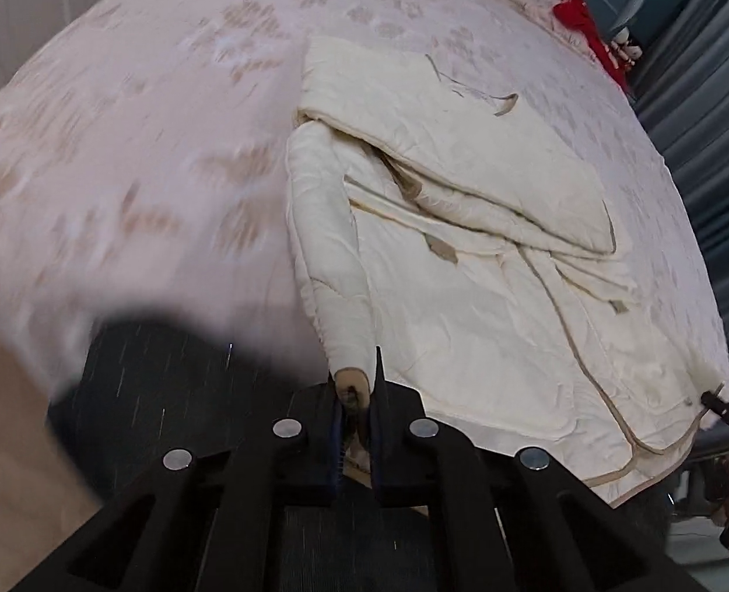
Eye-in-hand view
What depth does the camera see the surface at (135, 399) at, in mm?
194 millimetres.
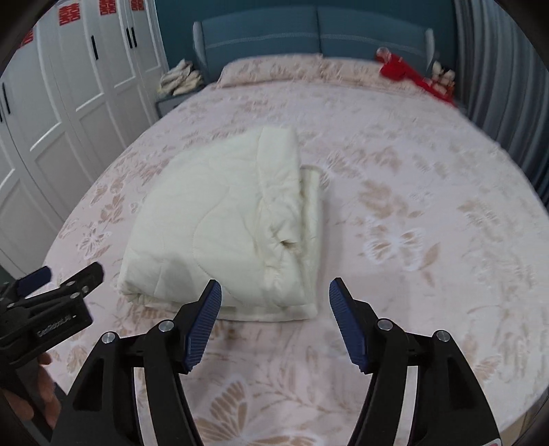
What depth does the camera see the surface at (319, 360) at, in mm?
201 millimetres.
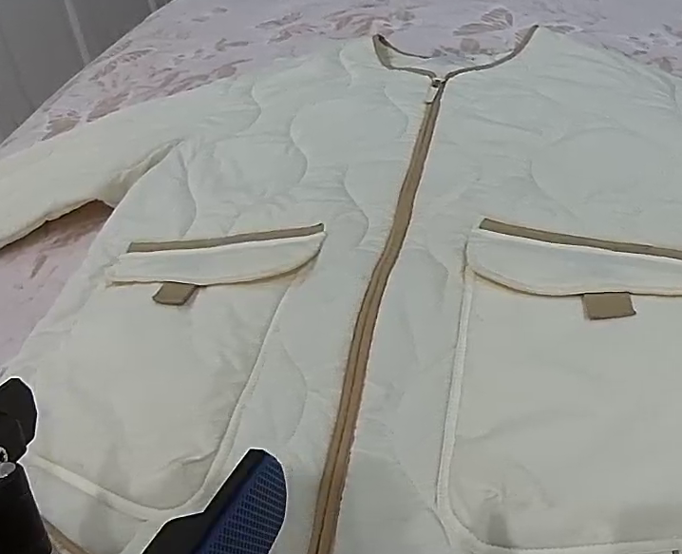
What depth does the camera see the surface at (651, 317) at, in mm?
283 millimetres.
